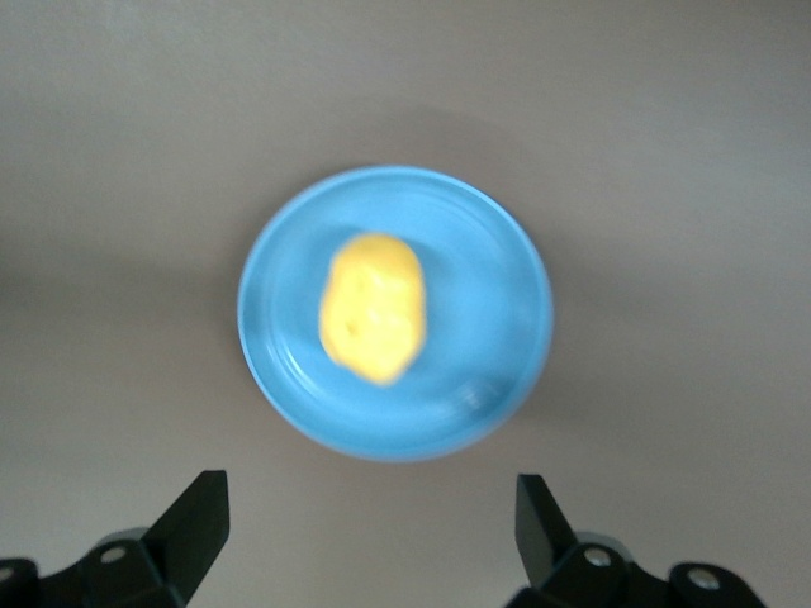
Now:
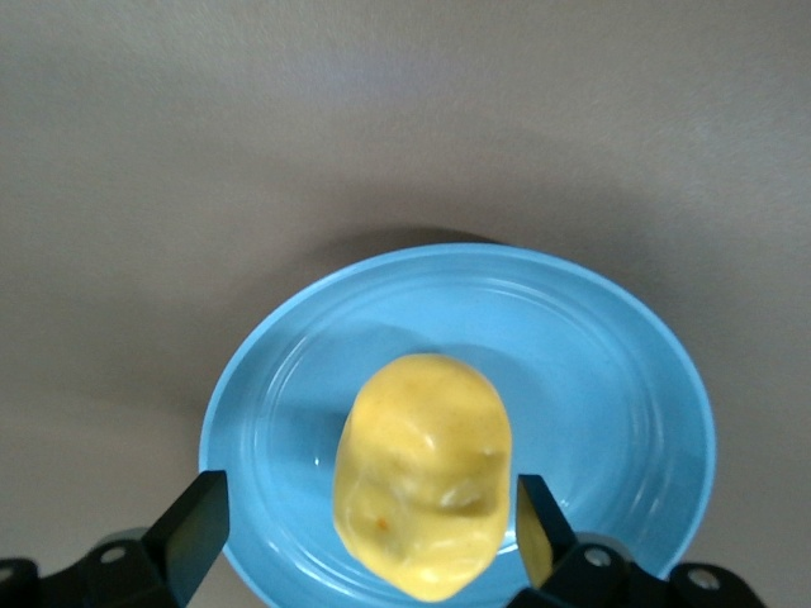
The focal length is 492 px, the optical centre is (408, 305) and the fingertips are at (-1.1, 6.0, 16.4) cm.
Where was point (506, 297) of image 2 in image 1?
[421, 205]
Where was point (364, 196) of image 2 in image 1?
[334, 143]
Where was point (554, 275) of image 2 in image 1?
[447, 189]
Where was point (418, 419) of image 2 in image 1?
[369, 263]
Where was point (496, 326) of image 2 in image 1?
[416, 225]
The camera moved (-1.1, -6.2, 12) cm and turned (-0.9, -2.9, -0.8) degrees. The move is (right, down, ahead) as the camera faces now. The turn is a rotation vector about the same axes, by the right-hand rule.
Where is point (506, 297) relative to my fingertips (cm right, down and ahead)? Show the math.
In image 1: (421, 205)
Lens distortion: small
Without the rotation = (421, 205) rotated by (0.9, 2.9, 0.8) degrees = (448, 197)
Parallax in y = 197 - 297 = -100 px
Pixels from centre = 197 - 305 = -108 px
Depth = (focal length * move down - pixels from centre * move ahead) / parallax = (492 * (-6.2) - (-108) * 12) / (-100) = (-3050.4 - (-1296)) / (-100) = -1754.4 / (-100) = 17.5 cm
Right of the camera = (x - centre x) * depth / focal length = (506 - 408) * 17.5 / 492 = 3.5 cm
Down from the camera = (y - centre y) * depth / focal length = (297 - 305) * 17.5 / 492 = -0.3 cm
Offset = (right, down, depth) - fingertips = (3.5, -0.3, 17.5) - (-1.1, 6.0, 16.4) = (4.6, -6.3, 1.1) cm
Between the fingers? no
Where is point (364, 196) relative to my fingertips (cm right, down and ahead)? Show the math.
In image 1: (334, 143)
Lens distortion: small
Without the rotation = (334, 143) rotated by (0.9, 2.9, 0.8) degrees = (361, 135)
Parallax in y = 135 - 196 = -61 px
Pixels from centre = 135 - 305 = -170 px
Depth = (focal length * move down - pixels from centre * move ahead) / parallax = (492 * (-6.2) - (-170) * 12) / (-61) = (-3050.4 - (-2040)) / (-61) = -1010.4 / (-61) = 16.6 cm
Right of the camera = (x - centre x) * depth / focal length = (364 - 408) * 16.6 / 492 = -1.5 cm
Down from the camera = (y - centre y) * depth / focal length = (196 - 305) * 16.6 / 492 = -3.7 cm
Offset = (right, down, depth) - fingertips = (-1.5, -3.7, 16.6) - (-1.1, 6.0, 16.4) = (-0.4, -9.7, 0.2) cm
Between the fingers? no
